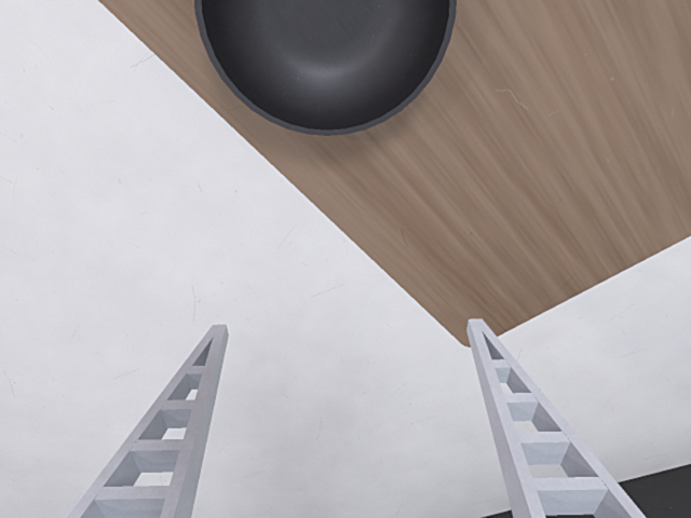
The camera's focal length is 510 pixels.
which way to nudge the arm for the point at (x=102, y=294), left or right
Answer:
left
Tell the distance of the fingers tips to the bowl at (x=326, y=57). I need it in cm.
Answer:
17.5 centimetres
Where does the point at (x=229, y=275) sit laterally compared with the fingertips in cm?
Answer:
left 7.9 centimetres
